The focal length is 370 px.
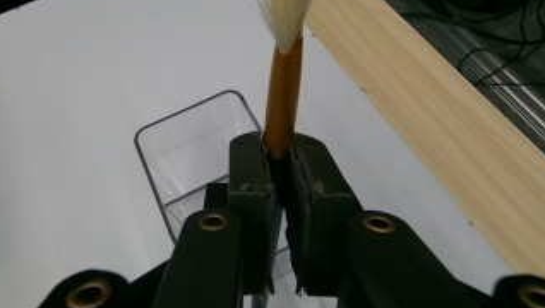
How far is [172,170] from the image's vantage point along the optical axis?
0.224 m

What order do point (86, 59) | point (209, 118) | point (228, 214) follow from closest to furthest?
point (228, 214), point (209, 118), point (86, 59)

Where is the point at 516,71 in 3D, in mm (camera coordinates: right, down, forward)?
(835, -288, 1347)

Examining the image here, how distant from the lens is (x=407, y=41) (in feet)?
1.256

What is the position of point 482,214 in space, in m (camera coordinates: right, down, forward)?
(0.164, 0.047, 0.311)

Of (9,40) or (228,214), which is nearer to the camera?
(228,214)

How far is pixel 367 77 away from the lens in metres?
0.364

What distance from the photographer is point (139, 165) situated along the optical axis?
293 millimetres

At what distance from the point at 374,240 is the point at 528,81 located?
1.543 m

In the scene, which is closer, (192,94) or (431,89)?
(192,94)

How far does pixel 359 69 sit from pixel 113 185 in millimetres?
249

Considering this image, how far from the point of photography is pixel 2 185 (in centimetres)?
28.6

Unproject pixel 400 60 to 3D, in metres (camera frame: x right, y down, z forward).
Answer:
(0.124, -0.092, 0.373)

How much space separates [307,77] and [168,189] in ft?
0.553

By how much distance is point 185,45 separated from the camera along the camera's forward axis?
347mm

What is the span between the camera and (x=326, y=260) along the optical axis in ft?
0.256

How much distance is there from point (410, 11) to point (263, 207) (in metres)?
1.572

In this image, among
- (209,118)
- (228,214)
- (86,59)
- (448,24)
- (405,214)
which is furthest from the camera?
(448,24)

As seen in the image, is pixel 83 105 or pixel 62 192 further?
pixel 83 105

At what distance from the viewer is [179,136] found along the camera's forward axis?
0.682 ft

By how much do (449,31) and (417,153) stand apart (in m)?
1.277

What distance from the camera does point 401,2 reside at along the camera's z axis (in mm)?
1470

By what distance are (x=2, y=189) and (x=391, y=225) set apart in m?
0.324
